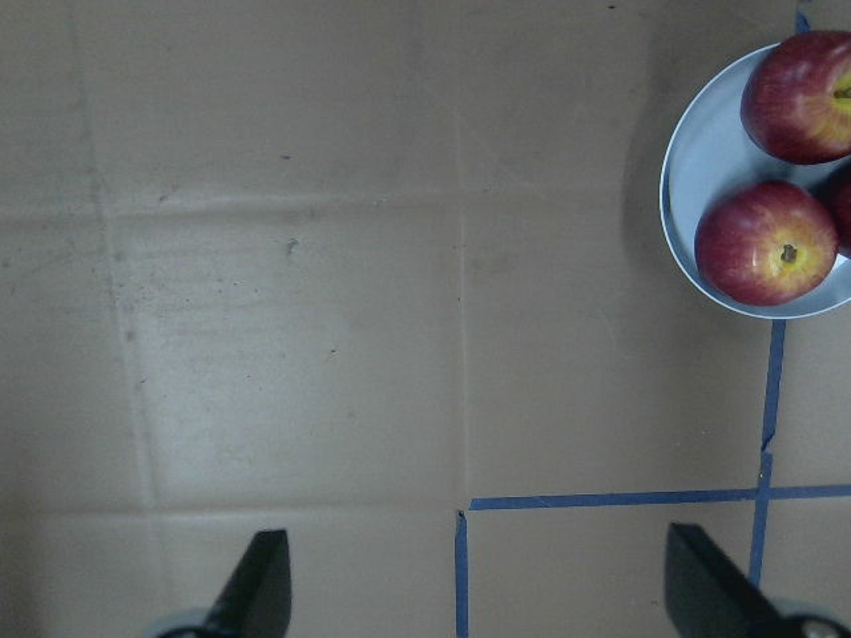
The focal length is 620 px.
What's the planar correction from the current tool axis to the apple @ (x=766, y=239)? Answer: Roughly 18.9 centimetres to the right and 8.4 centimetres up.
sideways + vertical offset from gripper axis to the plate @ (x=713, y=158) Answer: It needs 17.9 centimetres to the right and 14.0 centimetres up.
Work out how far the plate @ (x=713, y=158) is from the camera's viewpoint. Answer: It's 41.9 centimetres away.
